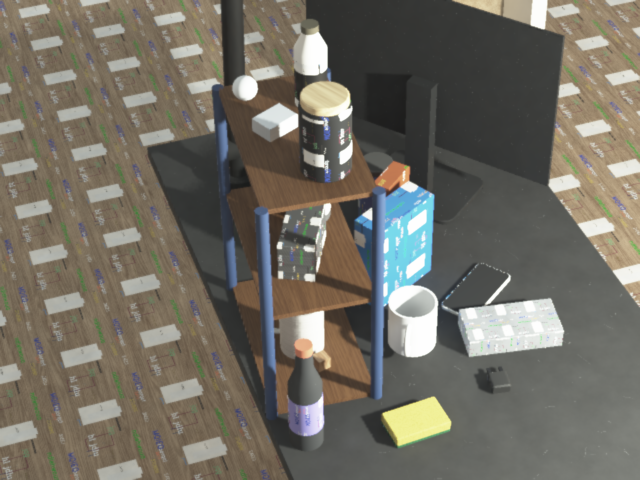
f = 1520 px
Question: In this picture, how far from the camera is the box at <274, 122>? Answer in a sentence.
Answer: Looking through the camera, the box at <274, 122> is about 2.53 m away.

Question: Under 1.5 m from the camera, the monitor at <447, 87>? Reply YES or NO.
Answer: NO.

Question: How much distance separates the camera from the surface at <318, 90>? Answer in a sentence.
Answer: The camera sees the surface at <318, 90> at a depth of 2.39 m.

